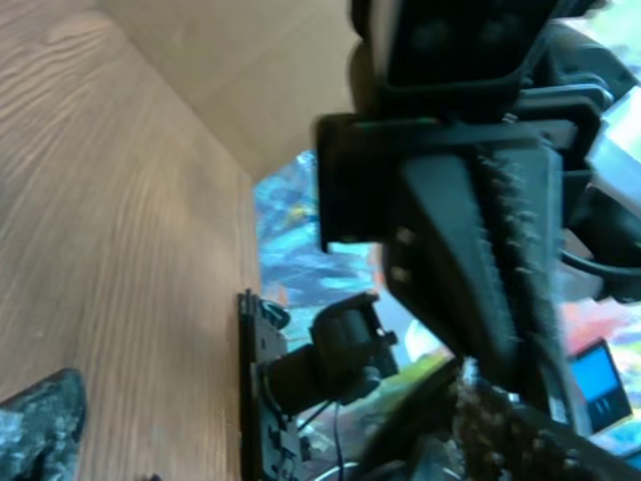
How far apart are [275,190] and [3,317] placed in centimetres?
76.9

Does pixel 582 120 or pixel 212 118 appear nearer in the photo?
pixel 582 120

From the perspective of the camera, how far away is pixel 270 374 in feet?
1.507

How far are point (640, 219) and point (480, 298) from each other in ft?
1.086

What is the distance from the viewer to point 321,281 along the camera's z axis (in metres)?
1.201

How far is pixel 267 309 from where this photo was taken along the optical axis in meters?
0.597

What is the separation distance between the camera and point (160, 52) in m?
0.767

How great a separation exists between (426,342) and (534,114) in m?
0.300

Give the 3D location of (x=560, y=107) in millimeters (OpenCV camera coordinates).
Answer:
(85, -48, 163)

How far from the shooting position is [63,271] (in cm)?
33.3

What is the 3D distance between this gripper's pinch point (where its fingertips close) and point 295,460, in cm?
39.3

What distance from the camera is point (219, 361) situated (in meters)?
0.463

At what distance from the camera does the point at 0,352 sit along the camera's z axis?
25.4cm

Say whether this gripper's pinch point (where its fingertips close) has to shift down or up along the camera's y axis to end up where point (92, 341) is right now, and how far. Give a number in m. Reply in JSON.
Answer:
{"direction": "down", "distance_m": 0.045}

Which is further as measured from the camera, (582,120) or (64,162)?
(64,162)

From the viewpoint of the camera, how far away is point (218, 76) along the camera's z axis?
0.812 metres

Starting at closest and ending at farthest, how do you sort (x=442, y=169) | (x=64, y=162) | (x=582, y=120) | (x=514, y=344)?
(x=514, y=344)
(x=442, y=169)
(x=582, y=120)
(x=64, y=162)

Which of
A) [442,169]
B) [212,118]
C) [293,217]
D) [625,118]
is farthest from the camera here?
[293,217]

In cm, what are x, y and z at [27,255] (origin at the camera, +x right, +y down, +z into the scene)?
(-22.3, 1.2, 30.9)

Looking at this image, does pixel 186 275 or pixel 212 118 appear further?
pixel 212 118

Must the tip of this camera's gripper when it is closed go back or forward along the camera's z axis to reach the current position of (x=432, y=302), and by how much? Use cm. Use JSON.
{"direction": "forward", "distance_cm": 6.4}

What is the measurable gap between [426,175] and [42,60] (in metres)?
0.505

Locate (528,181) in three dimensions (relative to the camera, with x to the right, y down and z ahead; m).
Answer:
(0.063, -0.018, 0.138)

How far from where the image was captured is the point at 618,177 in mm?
326

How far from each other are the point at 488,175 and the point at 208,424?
1.162 ft

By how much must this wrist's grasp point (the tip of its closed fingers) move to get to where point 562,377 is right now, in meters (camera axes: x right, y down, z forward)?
(0.070, 0.000, 0.018)

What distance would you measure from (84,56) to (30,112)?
0.204m
